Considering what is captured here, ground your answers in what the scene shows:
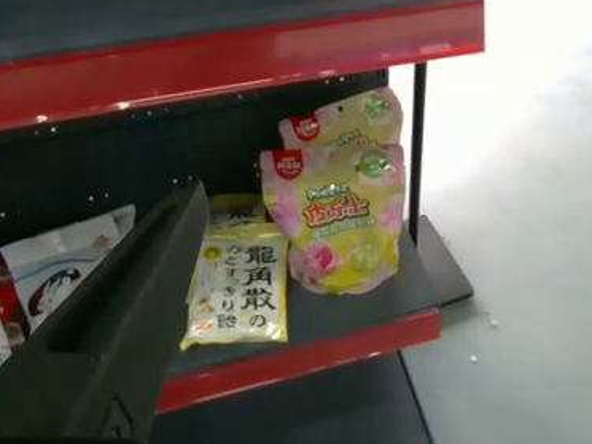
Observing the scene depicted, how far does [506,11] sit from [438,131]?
3.063ft

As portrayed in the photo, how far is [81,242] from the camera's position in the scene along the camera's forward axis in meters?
0.759

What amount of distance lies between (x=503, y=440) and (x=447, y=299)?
356 mm

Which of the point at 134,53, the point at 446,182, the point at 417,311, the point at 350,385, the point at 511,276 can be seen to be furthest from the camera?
the point at 446,182

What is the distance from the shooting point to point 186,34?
35.9cm

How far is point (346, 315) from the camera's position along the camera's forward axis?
0.690 m

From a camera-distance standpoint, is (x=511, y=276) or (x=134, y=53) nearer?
(x=134, y=53)

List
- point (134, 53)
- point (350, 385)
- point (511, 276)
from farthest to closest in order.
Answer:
point (511, 276)
point (350, 385)
point (134, 53)

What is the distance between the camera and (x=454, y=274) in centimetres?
135.1

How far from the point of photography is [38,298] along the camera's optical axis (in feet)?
2.312

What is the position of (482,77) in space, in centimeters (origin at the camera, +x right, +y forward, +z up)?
(74.9, 201.9, 57.6)

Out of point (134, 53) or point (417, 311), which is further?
point (417, 311)

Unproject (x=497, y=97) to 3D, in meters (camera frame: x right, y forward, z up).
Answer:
(0.768, 1.918, 0.470)

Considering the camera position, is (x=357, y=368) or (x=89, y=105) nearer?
(x=89, y=105)

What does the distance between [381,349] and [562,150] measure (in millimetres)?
1360

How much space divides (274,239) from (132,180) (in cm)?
22.9

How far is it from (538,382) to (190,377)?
34.24 inches

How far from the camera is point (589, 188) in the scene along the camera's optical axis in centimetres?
158.7

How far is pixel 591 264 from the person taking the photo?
1.372 metres

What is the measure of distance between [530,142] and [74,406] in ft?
6.226

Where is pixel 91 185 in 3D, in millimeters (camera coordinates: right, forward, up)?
(-288, 810, 53)

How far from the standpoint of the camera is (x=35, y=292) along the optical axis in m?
0.709

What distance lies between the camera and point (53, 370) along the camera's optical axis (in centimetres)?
7.9
